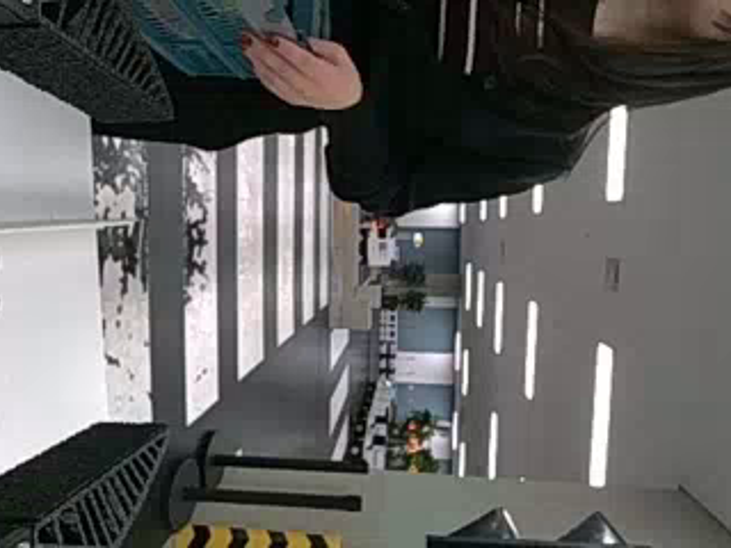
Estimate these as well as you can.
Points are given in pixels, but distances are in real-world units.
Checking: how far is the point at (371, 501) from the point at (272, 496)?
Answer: 62.4 centimeters
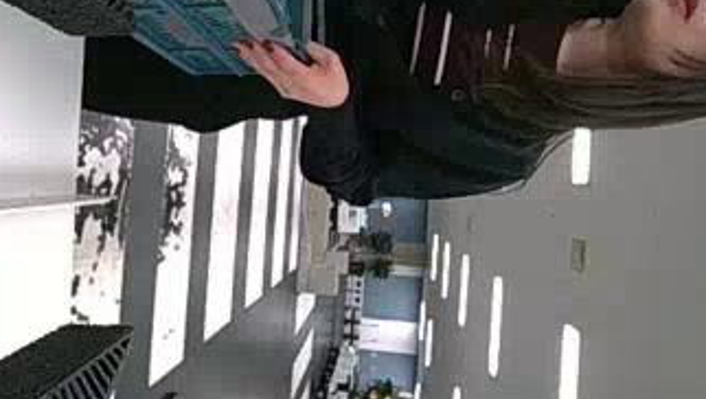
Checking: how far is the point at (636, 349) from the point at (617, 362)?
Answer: 27.3 centimeters
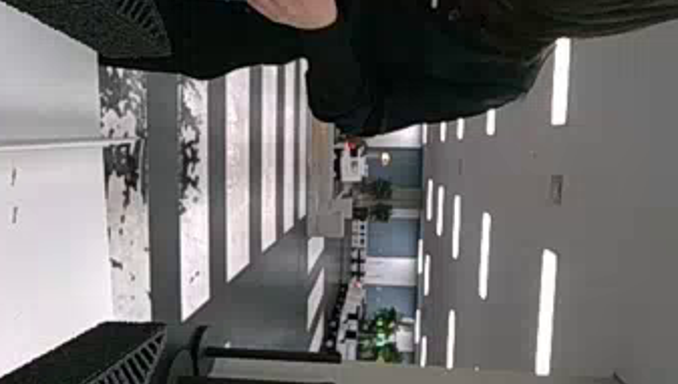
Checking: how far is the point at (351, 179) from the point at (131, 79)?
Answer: 749.4 centimeters
